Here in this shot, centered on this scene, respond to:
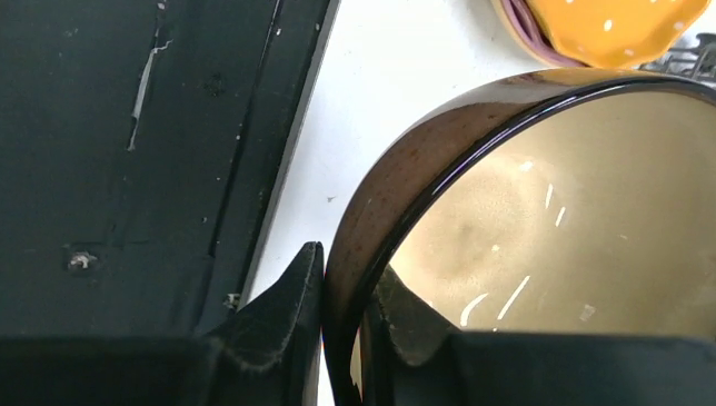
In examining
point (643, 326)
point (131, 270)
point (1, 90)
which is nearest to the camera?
point (643, 326)

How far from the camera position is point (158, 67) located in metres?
0.263

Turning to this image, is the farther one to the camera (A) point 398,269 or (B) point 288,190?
(B) point 288,190

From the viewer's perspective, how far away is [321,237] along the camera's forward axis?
0.353 m

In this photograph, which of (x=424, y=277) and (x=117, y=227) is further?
(x=117, y=227)

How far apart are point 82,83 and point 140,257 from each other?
0.357ft

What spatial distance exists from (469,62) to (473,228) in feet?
0.714

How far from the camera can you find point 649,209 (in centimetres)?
15.9

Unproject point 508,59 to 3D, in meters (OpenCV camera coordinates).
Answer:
(0.116, -0.111, 0.371)

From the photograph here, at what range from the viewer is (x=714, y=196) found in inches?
5.65

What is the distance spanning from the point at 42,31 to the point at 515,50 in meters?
0.313

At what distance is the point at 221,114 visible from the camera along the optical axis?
29.0 centimetres

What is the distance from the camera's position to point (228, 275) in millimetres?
334

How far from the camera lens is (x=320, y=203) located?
13.49 inches

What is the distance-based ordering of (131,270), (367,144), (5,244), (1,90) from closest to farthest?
(1,90)
(5,244)
(131,270)
(367,144)

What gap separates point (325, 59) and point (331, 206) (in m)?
0.103

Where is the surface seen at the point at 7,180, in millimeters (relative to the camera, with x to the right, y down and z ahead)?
(-186, -12, 250)

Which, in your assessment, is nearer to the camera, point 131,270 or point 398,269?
point 398,269

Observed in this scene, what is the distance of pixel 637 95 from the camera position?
12.6cm

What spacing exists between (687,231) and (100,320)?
310mm

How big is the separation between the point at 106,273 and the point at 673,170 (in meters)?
0.293

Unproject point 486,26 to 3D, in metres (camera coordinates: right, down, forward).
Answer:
(0.094, -0.130, 0.351)

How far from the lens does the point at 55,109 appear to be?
0.248 m
